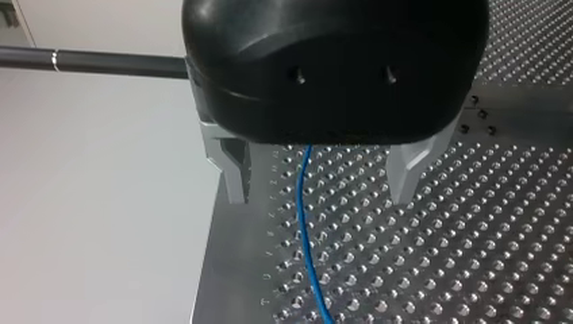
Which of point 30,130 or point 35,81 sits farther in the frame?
point 35,81

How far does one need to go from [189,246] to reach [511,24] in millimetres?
616

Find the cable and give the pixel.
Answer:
(300, 204)

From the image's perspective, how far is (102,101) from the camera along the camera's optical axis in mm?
512

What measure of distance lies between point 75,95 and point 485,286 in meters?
0.502

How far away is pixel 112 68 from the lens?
56.3 cm

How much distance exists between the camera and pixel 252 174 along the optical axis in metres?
0.385

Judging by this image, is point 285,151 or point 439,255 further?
point 285,151

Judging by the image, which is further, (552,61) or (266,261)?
(552,61)

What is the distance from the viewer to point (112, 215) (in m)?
0.385

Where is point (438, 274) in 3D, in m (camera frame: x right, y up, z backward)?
(0.115, -0.078, -0.323)

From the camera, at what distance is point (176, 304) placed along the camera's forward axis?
32.0 centimetres

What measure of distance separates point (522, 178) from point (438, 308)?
0.604 feet

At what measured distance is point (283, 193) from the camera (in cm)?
36.9

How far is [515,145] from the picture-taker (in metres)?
0.441

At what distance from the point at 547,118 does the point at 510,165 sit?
0.116 meters

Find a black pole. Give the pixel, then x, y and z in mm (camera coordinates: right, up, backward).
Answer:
(95, 61), at (-267, 155, -563)

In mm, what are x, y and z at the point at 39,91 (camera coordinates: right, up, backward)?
(-317, 106, -519)

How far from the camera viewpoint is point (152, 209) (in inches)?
15.38
